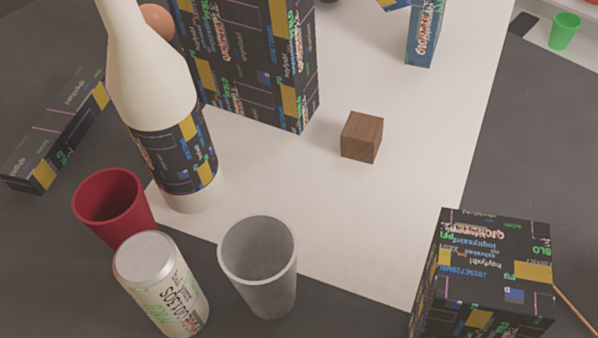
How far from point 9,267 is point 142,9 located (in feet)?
1.29

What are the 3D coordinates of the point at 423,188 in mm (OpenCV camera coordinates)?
(149, 23, 592)

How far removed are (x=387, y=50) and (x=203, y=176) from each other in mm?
357

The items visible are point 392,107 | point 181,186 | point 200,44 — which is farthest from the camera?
point 392,107

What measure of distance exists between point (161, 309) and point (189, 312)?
0.119ft

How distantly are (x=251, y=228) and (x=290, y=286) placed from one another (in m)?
0.07

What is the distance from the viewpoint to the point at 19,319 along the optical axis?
0.53 metres

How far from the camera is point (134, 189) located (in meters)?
0.53

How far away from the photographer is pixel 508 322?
31.1cm

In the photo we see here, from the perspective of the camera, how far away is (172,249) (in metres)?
0.42

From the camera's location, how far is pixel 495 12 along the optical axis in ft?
2.55

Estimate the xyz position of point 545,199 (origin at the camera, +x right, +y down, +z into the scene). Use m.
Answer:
(0.286, 0.036, 0.573)

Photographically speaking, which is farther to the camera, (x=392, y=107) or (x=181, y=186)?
(x=392, y=107)

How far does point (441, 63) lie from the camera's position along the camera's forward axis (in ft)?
2.35

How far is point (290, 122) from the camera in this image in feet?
2.10

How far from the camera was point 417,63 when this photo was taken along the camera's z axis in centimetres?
71.2

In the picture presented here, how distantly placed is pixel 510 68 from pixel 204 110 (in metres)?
0.44

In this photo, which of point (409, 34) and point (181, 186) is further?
point (409, 34)

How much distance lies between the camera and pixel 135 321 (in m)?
0.52

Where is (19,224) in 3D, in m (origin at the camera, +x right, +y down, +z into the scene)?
(-0.334, 0.066, 0.606)

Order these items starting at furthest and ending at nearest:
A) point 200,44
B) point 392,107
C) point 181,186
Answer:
1. point 392,107
2. point 200,44
3. point 181,186
